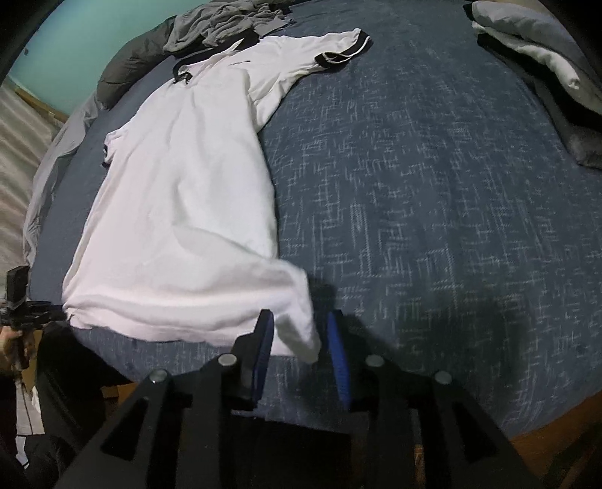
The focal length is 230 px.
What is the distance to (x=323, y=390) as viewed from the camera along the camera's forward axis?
129 millimetres

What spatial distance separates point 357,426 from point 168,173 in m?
0.34

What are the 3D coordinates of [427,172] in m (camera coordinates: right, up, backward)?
(0.097, 0.064, -0.150)

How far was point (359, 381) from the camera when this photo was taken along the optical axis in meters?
0.07

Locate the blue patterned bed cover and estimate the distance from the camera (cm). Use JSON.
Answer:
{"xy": [414, 187], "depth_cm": 15.0}

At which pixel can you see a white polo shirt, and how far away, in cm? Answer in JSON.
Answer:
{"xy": [180, 196], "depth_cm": 23.1}

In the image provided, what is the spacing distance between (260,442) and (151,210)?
0.27 metres

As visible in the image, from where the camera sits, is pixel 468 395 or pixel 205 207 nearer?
pixel 468 395

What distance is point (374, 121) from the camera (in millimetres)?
187

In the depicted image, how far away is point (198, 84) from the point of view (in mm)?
336

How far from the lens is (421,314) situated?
0.391ft

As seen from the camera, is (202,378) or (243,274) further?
(243,274)

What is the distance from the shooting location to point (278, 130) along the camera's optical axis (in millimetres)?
231

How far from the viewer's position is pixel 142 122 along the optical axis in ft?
1.22

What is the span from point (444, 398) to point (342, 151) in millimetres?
191

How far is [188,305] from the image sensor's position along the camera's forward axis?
166 millimetres

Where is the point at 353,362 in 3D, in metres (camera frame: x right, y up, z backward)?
(0.020, -0.041, -0.081)

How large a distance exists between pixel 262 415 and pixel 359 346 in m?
0.10

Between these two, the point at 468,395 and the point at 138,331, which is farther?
the point at 138,331
